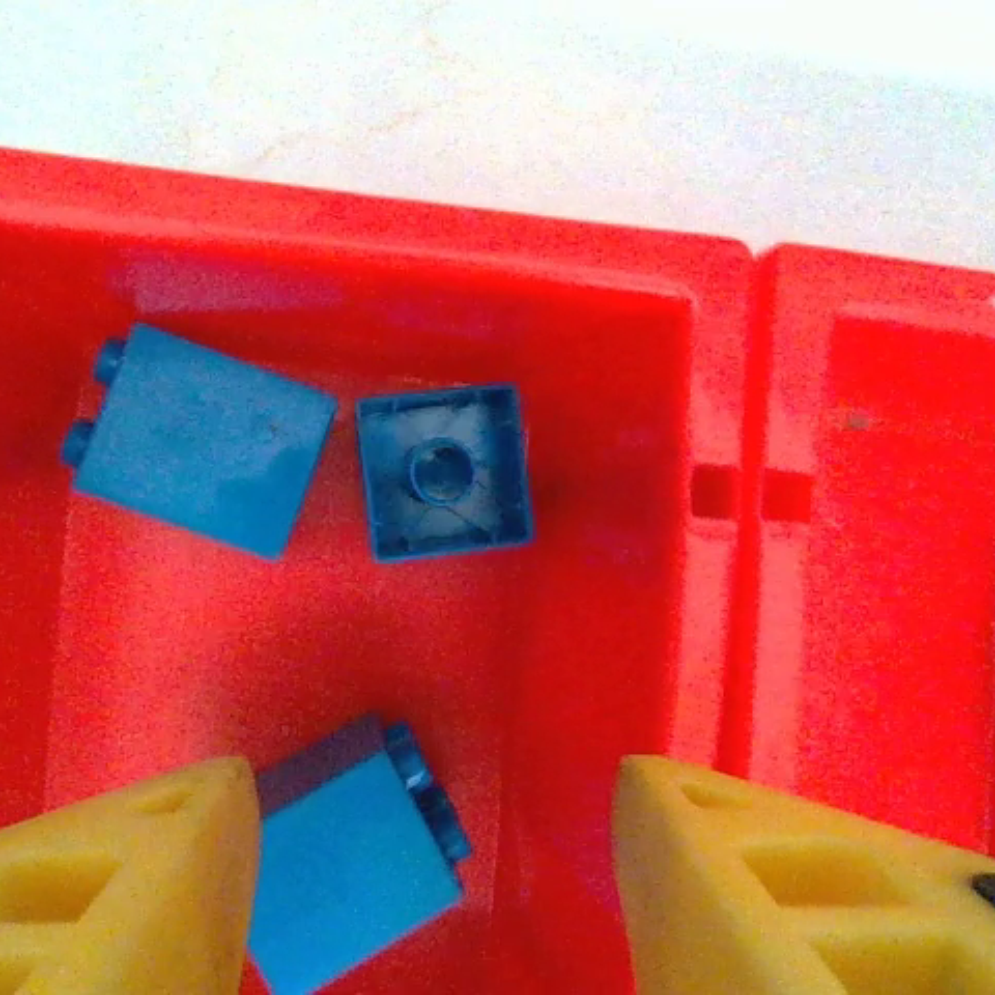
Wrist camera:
### For reaching the blue brick at (206, 444), does the blue four-stud lego at (363, 840) go up or down in the picture?
[1] up [2] down
1

### Pretend the robot grabs the blue four-stud lego at (363, 840) and brings it to the blue brick at (206, 444). Does the gripper carry it left or right in the frame?
[1] left [2] right
1

### If the gripper moves 0.02 meters straight forward, do its fingertips undershoot the position level with the blue four-stud lego at (363, 840)?
[1] Yes [2] No
1

